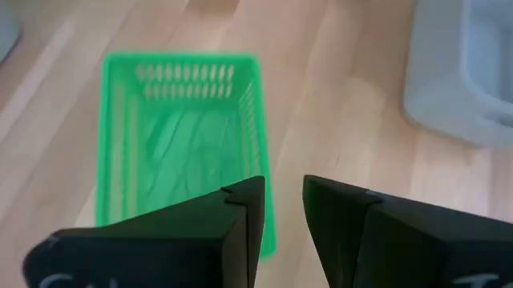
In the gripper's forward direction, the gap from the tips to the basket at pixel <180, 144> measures 13 centimeters.
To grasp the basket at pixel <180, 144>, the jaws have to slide left.
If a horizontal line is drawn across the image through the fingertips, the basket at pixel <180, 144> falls above it.
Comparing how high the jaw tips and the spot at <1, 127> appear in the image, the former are lower.
